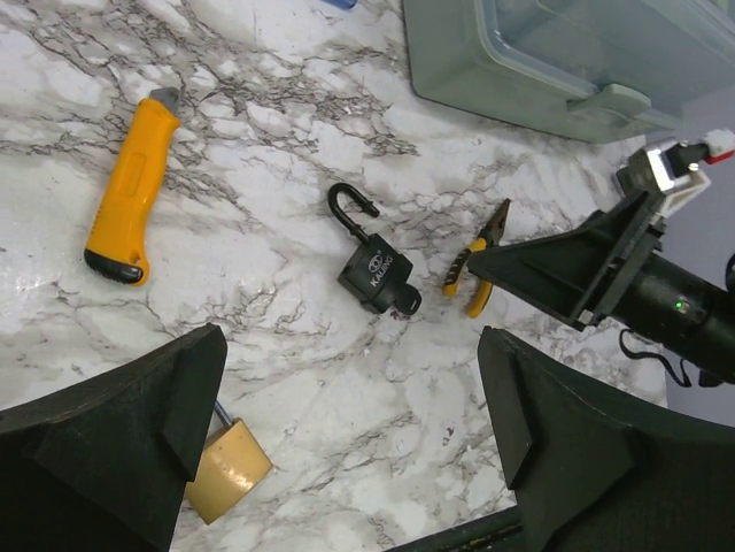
### By how much should the gripper move forward to bring its tips level with the yellow utility knife at pixel <130, 196>, in millimetres? Just the number.
144

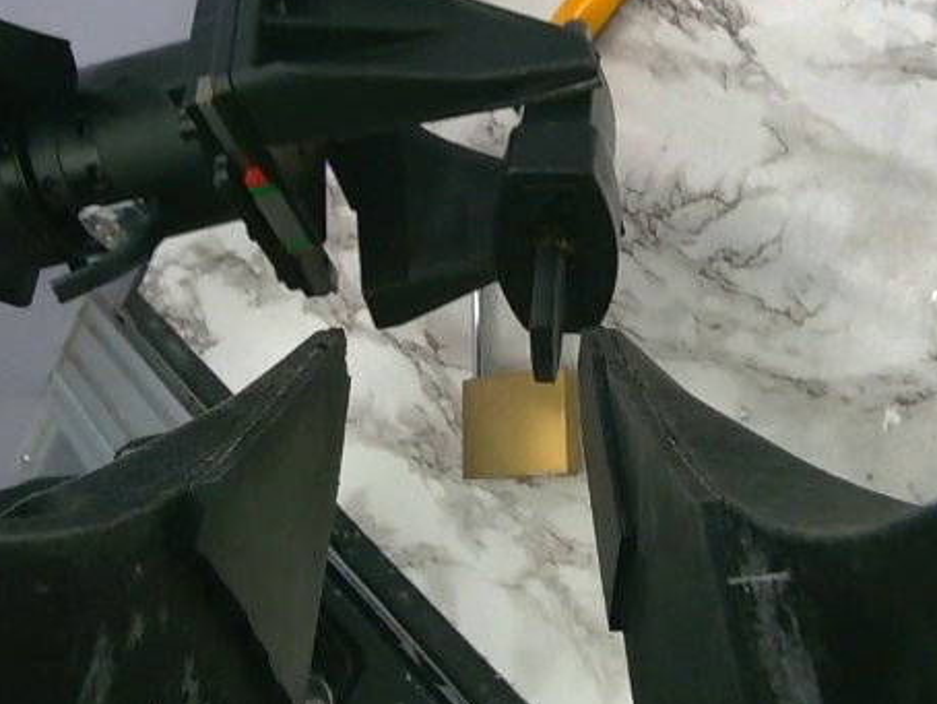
### By how much should the gripper move forward to bring its tips level with the key at pixel <545, 304>, in millimetres? Just the number.
28

